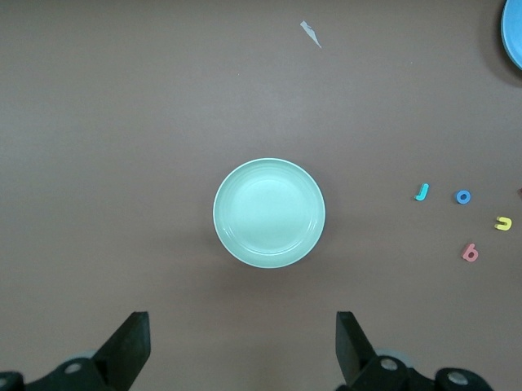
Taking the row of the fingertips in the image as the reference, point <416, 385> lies below it.
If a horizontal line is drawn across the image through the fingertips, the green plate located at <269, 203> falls above it.
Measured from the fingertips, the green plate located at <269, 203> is 41.7 cm away.
